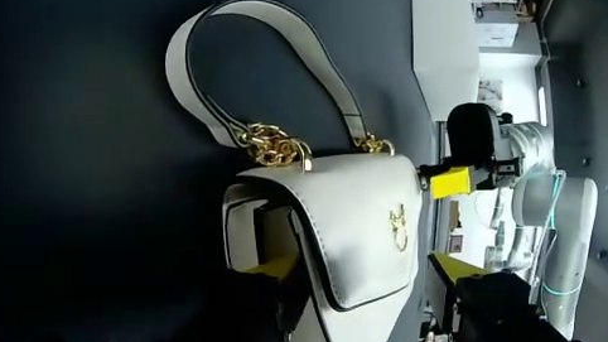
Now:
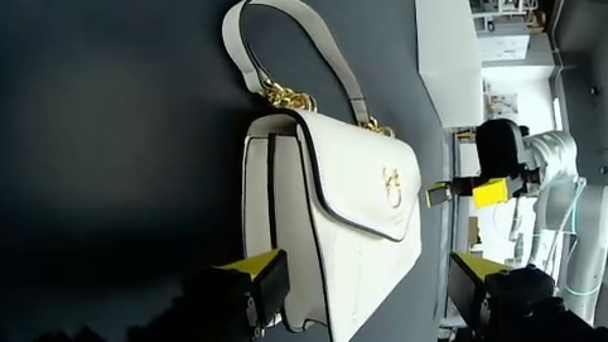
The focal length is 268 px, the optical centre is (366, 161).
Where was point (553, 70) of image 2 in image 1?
[539, 59]
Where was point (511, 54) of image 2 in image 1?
[498, 42]
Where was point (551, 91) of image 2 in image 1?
[537, 80]
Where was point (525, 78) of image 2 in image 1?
[511, 66]
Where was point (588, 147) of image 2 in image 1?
[569, 138]
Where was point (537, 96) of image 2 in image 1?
[522, 84]
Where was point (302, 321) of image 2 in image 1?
out of view
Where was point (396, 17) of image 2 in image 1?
[394, 10]
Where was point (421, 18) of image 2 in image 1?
[418, 9]
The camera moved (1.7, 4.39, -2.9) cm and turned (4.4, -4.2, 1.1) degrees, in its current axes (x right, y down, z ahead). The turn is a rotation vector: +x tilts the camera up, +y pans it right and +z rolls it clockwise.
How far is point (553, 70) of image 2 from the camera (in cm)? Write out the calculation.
Match in image 1: (539, 59)
Lens distortion: too large to triangulate
Estimated depth ≈ 461.5 cm
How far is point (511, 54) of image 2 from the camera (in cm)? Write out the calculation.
Match in image 1: (498, 42)
Lens distortion: too large to triangulate
Estimated depth ≈ 430.3 cm
